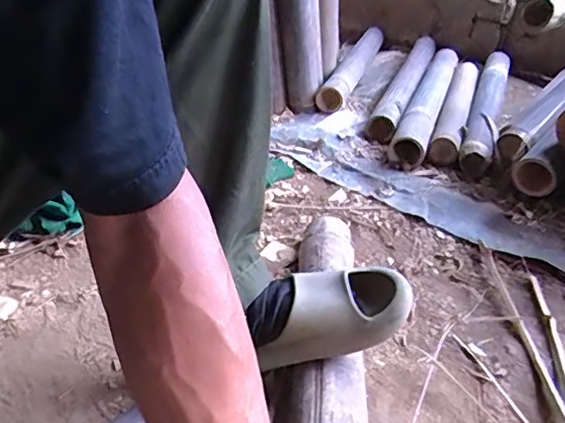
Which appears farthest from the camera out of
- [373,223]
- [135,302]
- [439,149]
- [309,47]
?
[309,47]

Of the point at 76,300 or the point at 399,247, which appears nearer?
the point at 76,300

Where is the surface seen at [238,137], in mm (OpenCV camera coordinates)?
(-37, -62, 433)

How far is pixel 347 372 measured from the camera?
0.491m

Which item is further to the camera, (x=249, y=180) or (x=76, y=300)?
(x=76, y=300)

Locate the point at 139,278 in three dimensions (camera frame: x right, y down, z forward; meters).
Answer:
(-0.076, 0.035, 0.273)

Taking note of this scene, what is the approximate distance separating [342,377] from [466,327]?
238 millimetres

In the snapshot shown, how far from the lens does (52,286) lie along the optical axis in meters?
0.681

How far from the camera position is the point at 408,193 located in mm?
886

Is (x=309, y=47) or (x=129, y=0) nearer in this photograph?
(x=129, y=0)

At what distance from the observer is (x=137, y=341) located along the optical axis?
0.278 meters

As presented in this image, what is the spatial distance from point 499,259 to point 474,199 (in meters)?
0.165

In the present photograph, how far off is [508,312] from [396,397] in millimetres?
203

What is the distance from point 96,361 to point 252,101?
14.18 inches

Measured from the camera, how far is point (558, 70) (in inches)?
49.47

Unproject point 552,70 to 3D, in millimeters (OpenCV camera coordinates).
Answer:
(667, -348, 1279)

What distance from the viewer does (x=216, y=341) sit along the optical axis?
0.270 meters

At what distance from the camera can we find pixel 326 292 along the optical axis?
0.504 m

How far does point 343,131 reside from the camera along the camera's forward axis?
1.054 meters

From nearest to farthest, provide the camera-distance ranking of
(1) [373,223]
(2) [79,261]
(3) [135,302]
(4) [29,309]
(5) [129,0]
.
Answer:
(5) [129,0], (3) [135,302], (4) [29,309], (2) [79,261], (1) [373,223]

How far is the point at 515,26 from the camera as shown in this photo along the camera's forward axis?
1433 mm

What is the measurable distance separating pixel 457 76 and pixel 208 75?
3.109 feet

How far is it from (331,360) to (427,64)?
103.0cm
